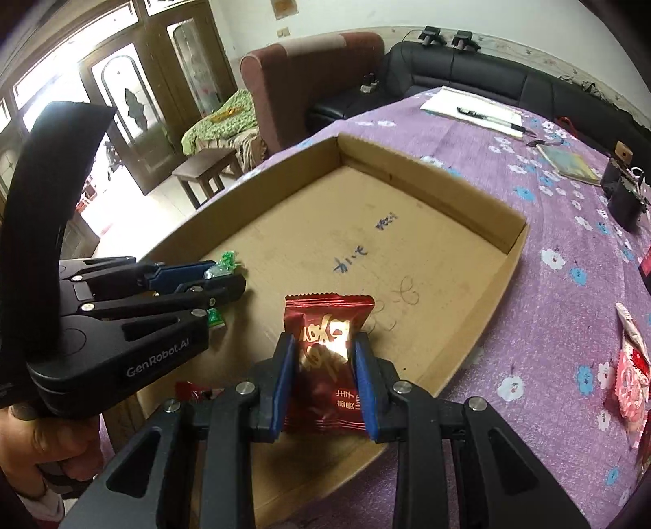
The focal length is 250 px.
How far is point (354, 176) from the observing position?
0.786 feet

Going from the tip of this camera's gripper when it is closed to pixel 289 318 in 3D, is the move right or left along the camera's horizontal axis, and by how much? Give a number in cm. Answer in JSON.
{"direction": "left", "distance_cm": 1.9}

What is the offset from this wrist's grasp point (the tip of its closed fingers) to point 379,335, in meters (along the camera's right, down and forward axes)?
(0.031, 0.000, 0.013)

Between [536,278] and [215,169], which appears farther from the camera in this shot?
[215,169]

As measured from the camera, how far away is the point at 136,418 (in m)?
0.117

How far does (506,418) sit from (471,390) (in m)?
0.031

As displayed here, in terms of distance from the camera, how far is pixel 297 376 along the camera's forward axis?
10.8 cm

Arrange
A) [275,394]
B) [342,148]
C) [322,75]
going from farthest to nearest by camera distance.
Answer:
1. [322,75]
2. [342,148]
3. [275,394]

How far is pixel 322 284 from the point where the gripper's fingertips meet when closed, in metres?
0.049

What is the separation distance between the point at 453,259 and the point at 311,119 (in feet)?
4.140

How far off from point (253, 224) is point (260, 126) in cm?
122.9

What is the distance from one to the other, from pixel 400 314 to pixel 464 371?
2.13 inches

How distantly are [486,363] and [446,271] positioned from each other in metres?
0.069

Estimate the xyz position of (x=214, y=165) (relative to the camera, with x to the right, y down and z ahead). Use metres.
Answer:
(-0.528, -0.522, 1.033)

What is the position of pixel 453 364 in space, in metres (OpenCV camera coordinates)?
(0.057, 0.040, 0.095)

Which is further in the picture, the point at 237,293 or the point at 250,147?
the point at 250,147

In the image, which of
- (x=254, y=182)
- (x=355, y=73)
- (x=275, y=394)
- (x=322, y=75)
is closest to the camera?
(x=275, y=394)

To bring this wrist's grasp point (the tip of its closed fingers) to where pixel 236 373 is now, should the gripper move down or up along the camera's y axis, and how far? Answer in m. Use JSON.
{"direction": "down", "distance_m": 0.026}

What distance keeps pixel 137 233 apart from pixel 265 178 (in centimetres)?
227.4

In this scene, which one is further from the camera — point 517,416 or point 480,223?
point 480,223

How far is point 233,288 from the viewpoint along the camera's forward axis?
0.159 m

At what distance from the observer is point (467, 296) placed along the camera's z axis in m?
0.146

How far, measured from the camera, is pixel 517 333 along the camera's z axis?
0.407 ft

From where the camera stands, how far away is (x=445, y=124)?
0.302 m

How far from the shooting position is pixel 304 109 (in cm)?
110.7

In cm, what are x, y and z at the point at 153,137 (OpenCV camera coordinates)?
(-192.3, -153.7, 200.8)

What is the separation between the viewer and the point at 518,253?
117 mm
